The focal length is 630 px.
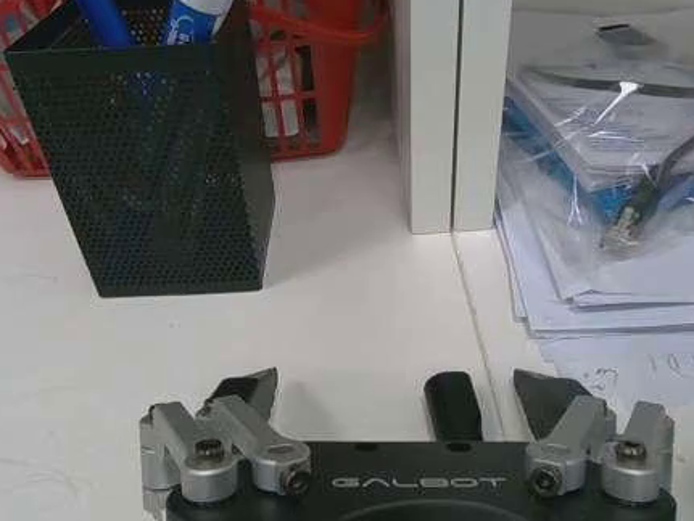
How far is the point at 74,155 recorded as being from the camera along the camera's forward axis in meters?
0.233

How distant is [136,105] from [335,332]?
112 mm

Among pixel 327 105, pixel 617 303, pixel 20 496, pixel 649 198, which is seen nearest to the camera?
pixel 20 496

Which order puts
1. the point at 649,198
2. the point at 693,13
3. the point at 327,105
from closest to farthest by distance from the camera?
the point at 649,198 → the point at 327,105 → the point at 693,13

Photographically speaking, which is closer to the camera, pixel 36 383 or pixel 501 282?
pixel 36 383

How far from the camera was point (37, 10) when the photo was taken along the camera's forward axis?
0.910 ft

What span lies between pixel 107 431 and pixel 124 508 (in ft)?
0.108

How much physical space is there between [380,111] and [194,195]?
0.180 m

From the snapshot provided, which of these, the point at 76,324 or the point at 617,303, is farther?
the point at 76,324

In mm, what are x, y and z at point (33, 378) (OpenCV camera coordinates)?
(-119, 45, 243)

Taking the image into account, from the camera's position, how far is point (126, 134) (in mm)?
226

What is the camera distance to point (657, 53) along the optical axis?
0.351m

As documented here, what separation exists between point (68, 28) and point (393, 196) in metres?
0.164

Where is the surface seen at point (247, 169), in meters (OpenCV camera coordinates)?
(-0.040, -0.036, 0.252)

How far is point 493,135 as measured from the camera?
10.40 inches

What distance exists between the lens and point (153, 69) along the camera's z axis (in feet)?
0.693

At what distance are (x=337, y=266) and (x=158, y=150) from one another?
93 mm

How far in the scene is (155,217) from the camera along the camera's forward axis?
0.250m

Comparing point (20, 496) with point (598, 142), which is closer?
point (20, 496)

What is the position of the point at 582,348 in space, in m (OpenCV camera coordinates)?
(0.087, 0.033, 0.233)

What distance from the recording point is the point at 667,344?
0.229 metres

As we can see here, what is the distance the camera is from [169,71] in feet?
0.695

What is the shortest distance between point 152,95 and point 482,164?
0.139m
